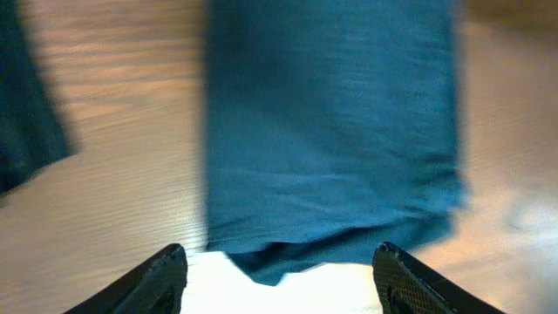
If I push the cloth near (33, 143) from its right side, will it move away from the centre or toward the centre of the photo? away from the centre
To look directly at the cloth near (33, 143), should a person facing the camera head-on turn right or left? right
